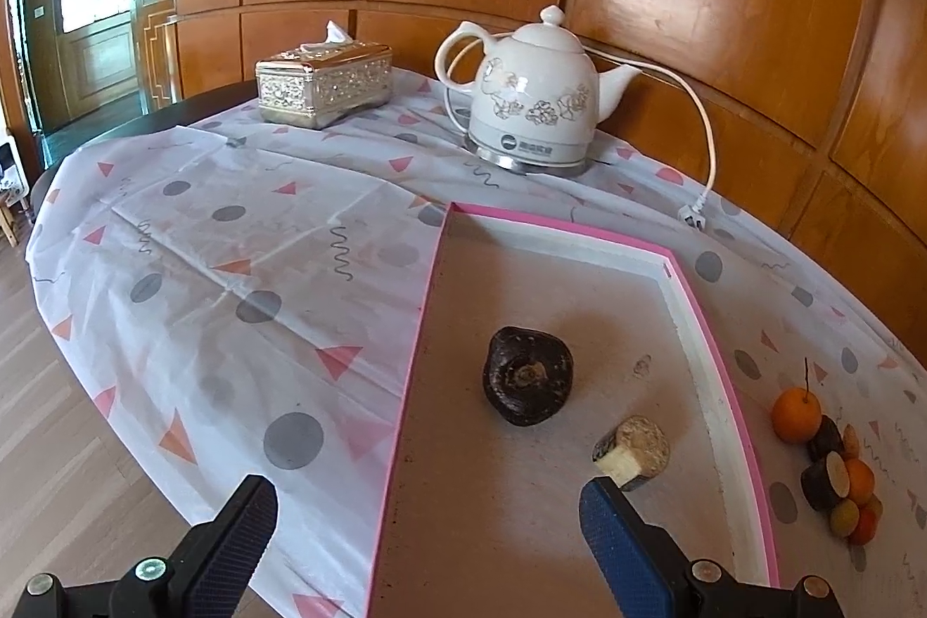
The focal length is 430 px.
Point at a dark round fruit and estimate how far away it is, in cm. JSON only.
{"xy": [526, 379], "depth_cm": 20.9}
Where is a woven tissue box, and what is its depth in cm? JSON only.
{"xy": [311, 84], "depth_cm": 44.1}
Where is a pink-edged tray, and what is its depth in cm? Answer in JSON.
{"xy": [487, 582], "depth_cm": 16.4}
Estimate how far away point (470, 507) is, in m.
0.187
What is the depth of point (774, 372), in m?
0.278
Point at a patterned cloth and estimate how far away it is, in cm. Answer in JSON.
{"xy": [228, 274], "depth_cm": 27.9}
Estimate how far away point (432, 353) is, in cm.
24.5
